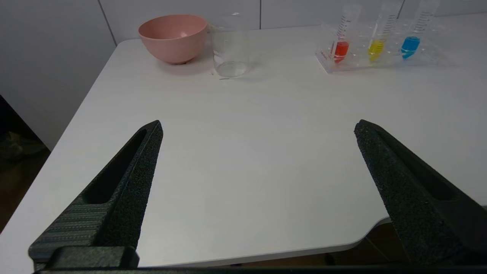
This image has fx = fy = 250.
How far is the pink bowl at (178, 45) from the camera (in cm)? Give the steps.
True span ≈ 12.9 cm
Edge pixels: (141, 39), (205, 39)
Span in pixels = 205 - 141 = 64 px
Distance from the camera = focal length · true span / span in pixels = 250 · 12.9 / 64 = 50.4 cm
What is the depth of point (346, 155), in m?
0.350
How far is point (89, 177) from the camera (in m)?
0.343
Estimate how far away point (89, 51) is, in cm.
69.3
